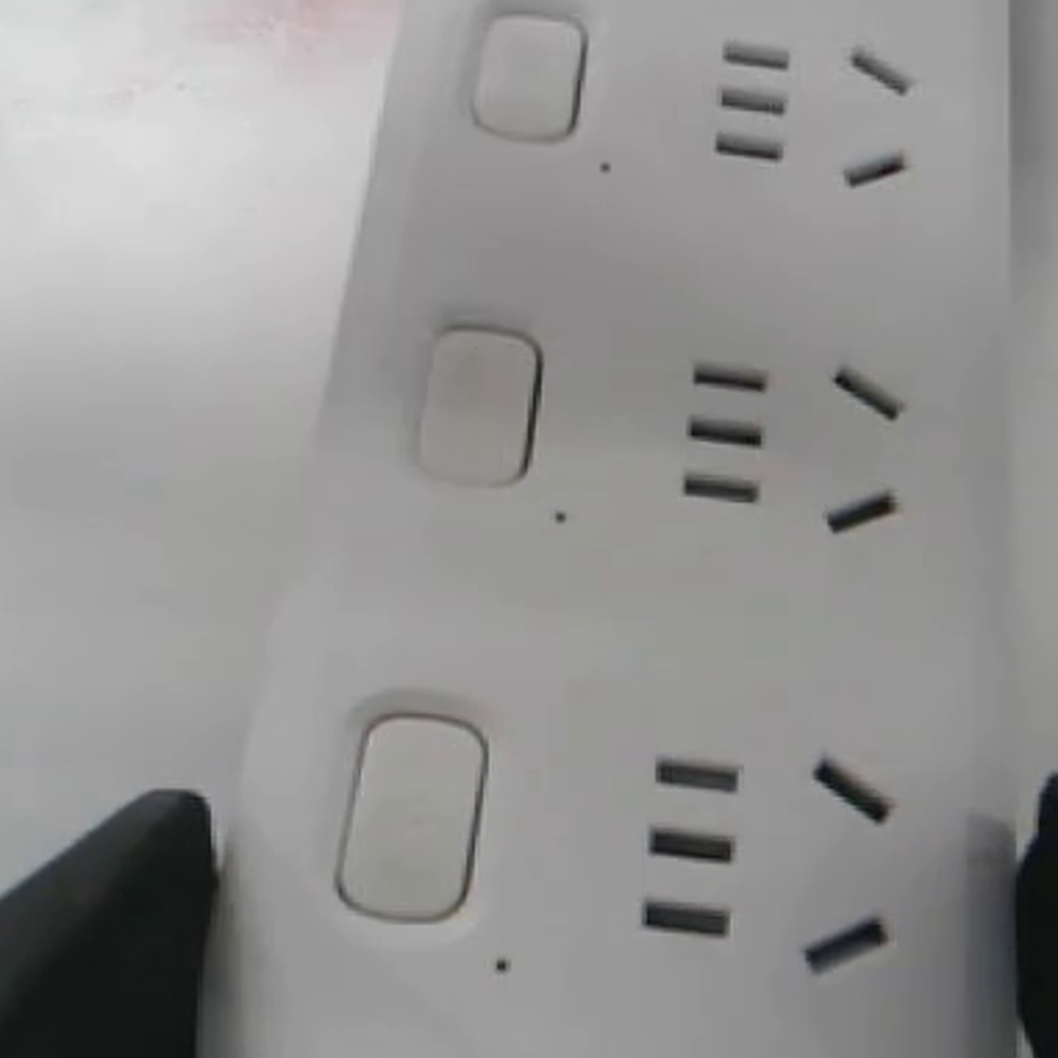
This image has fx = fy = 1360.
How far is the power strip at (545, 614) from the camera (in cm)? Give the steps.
Physical size ≈ 6.5 cm
Edges: (278, 612), (1005, 620)
Size in the image = √((1005 - 278)² + (620 - 612)²) = 727 px
Depth = focal length × physical size / size in the image = 1360 × 6.5 / 727 = 12.2 cm
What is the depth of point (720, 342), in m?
0.131
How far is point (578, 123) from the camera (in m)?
0.140
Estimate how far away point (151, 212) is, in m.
0.174
